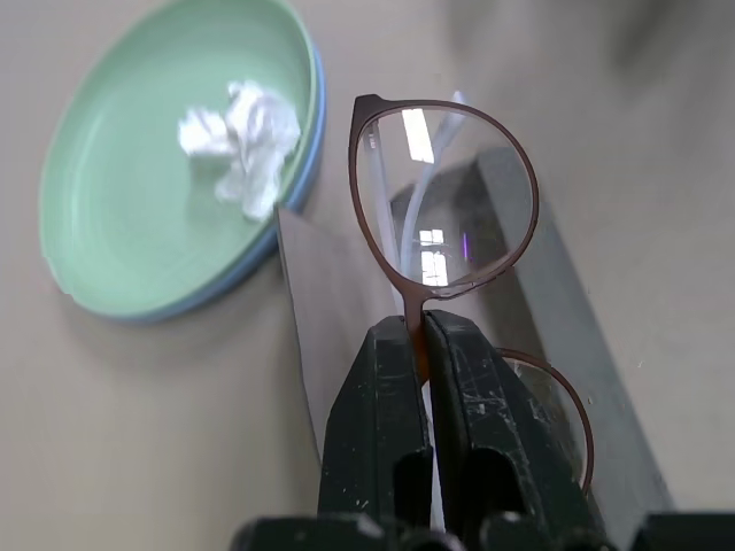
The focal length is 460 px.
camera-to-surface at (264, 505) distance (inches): 7.8
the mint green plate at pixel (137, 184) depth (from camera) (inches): 10.8
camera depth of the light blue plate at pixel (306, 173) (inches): 8.1
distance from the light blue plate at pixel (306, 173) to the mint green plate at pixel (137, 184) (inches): 5.2
